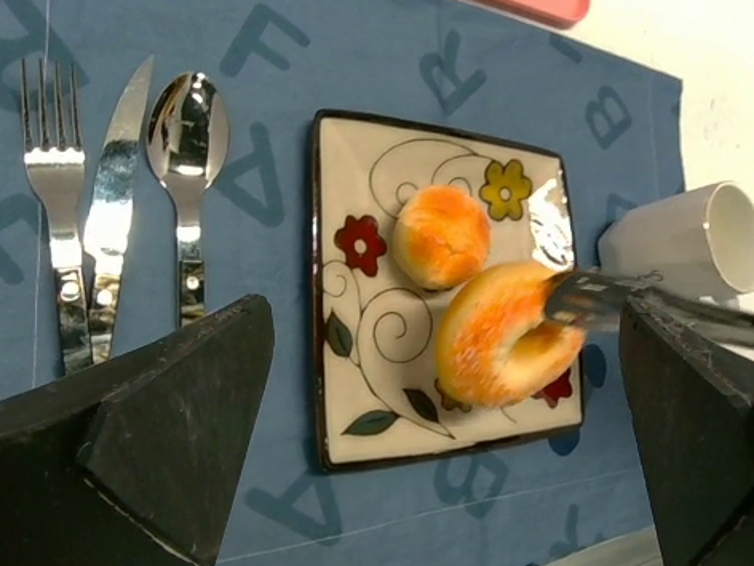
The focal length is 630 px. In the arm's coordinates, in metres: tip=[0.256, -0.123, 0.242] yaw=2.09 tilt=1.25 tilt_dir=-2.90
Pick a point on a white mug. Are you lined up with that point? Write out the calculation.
White mug: pixel (684, 240)
Where the gripper would land if lowered vertically: (181, 363)
Error right in the picture ≈ 0.309 m
Error up in the picture ≈ 0.097 m
Picture right, in the arm's axes = (cos(yaw), sin(yaw)) = (cos(2.09), sin(2.09)) = (-0.496, 0.868)
Picture up, in the arm's axes = (-sin(yaw), cos(yaw)) = (-0.868, -0.496)
Move = error right · picture right + error up · picture up = 0.309 · (-0.496, 0.868) + 0.097 · (-0.868, -0.496) = (-0.237, 0.220) m
Goal = tip + move = (0.256, -0.123) + (-0.237, 0.220) = (0.019, 0.097) m
Distance to move = √((-0.237)² + 0.220²) = 0.323 m
Lined up (within 0.02 m)? 0.323 ≥ 0.02, so no
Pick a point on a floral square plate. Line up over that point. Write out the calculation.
Floral square plate: pixel (358, 395)
Where the gripper would land if lowered vertically: (181, 363)
Error right in the picture ≈ 0.099 m
Error up in the picture ≈ -0.014 m
Picture right, in the arm's axes = (cos(yaw), sin(yaw)) = (cos(2.09), sin(2.09)) = (-0.496, 0.868)
Picture up, in the arm's axes = (-sin(yaw), cos(yaw)) = (-0.868, -0.496)
Move = error right · picture right + error up · picture up = 0.099 · (-0.496, 0.868) + (-0.014) · (-0.868, -0.496) = (-0.037, 0.093) m
Goal = tip + move = (0.256, -0.123) + (-0.037, 0.093) = (0.219, -0.030) m
Distance to move = √((-0.037)² + 0.093²) = 0.100 m
Lined up to begin with (within 0.02 m)? 0.100 ≥ 0.02, so no
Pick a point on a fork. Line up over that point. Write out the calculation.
Fork: pixel (58, 195)
Where the gripper would land if lowered vertically: (181, 363)
Error right in the picture ≈ -0.066 m
Error up in the picture ≈ 0.077 m
Picture right, in the arm's axes = (cos(yaw), sin(yaw)) = (cos(2.09), sin(2.09)) = (-0.496, 0.868)
Picture up, in the arm's axes = (-sin(yaw), cos(yaw)) = (-0.868, -0.496)
Move = error right · picture right + error up · picture up = -0.066 · (-0.496, 0.868) + 0.077 · (-0.868, -0.496) = (-0.034, -0.095) m
Goal = tip + move = (0.256, -0.123) + (-0.034, -0.095) = (0.222, -0.218) m
Distance to move = √((-0.034)² + (-0.095)²) = 0.101 m
Lined up to begin with (within 0.02 m)? 0.101 ≥ 0.02, so no
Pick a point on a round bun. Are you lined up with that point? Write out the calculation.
Round bun: pixel (441, 235)
Where the gripper would land if lowered vertically: (181, 363)
Error right in the picture ≈ 0.129 m
Error up in the picture ≈ 0.080 m
Picture right, in the arm's axes = (cos(yaw), sin(yaw)) = (cos(2.09), sin(2.09)) = (-0.496, 0.868)
Picture up, in the arm's axes = (-sin(yaw), cos(yaw)) = (-0.868, -0.496)
Move = error right · picture right + error up · picture up = 0.129 · (-0.496, 0.868) + 0.080 · (-0.868, -0.496) = (-0.133, 0.072) m
Goal = tip + move = (0.256, -0.123) + (-0.133, 0.072) = (0.123, -0.051) m
Distance to move = √((-0.133)² + 0.072²) = 0.151 m
Lined up (within 0.02 m)? 0.151 ≥ 0.02, so no
